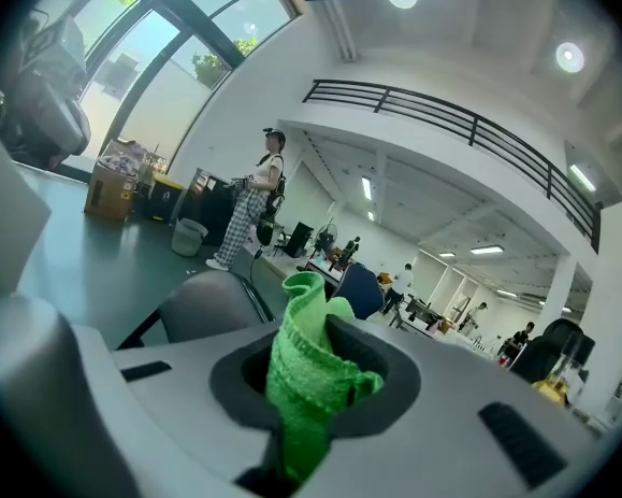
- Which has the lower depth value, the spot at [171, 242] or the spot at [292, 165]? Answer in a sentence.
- The spot at [171, 242] is closer to the camera.
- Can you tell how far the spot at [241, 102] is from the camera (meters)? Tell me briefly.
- Close to 1.84 meters.
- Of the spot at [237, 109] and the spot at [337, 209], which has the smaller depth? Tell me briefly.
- Looks like the spot at [237, 109].
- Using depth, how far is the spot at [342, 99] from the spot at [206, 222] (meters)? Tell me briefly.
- About 2.95 meters.
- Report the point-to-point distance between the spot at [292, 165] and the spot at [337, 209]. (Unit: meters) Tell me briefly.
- roughly 3.05 meters
